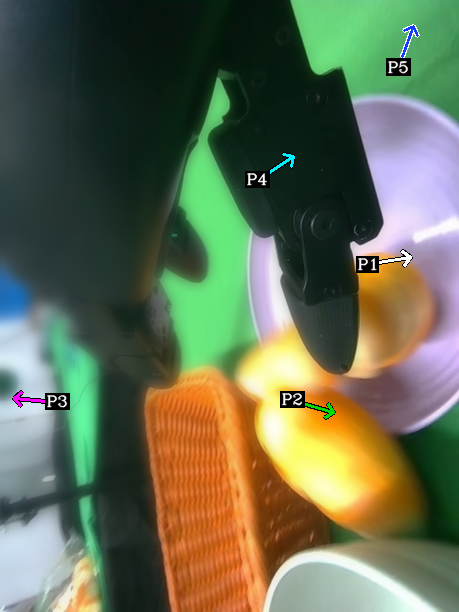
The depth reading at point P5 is 0.192 metres.
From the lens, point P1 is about 0.202 metres away.
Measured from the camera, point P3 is 1.430 metres away.
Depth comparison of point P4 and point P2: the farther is point P2.
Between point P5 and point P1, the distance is 0.120 metres.
